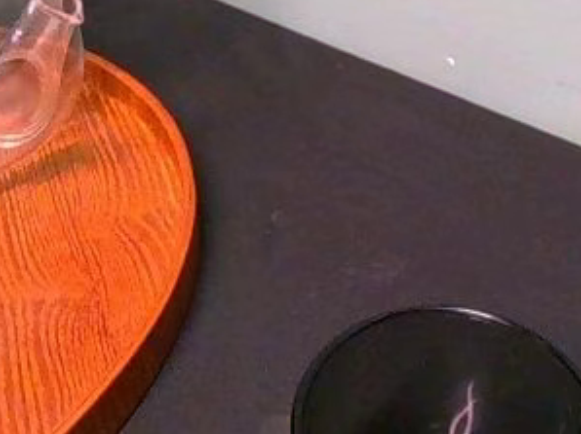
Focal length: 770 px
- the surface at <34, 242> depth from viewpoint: 0.29 m.
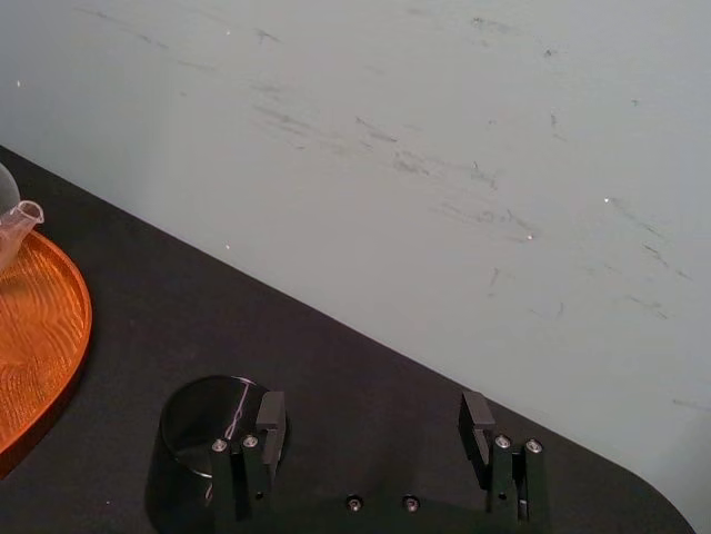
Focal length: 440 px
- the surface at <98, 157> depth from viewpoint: 0.48 m.
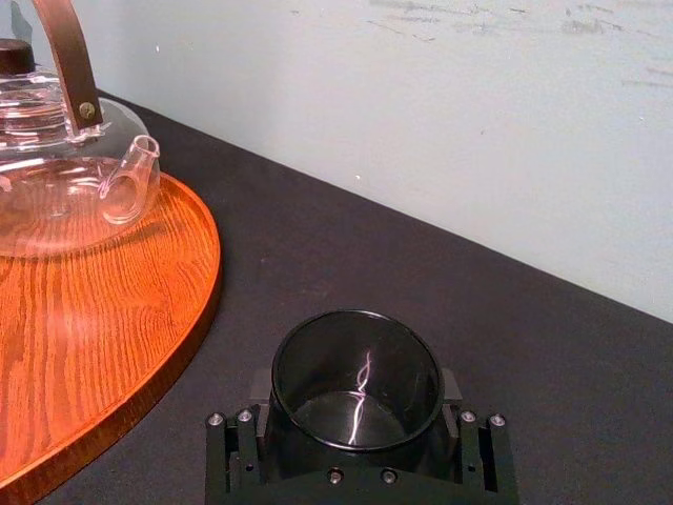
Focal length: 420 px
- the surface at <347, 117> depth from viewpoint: 0.38 m.
